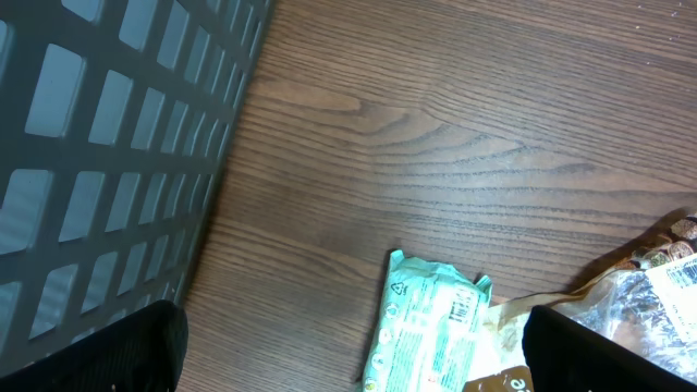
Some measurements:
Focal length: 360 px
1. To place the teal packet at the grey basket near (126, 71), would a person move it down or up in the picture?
up
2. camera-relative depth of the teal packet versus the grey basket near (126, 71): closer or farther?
farther
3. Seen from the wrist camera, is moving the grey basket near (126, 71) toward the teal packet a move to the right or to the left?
right
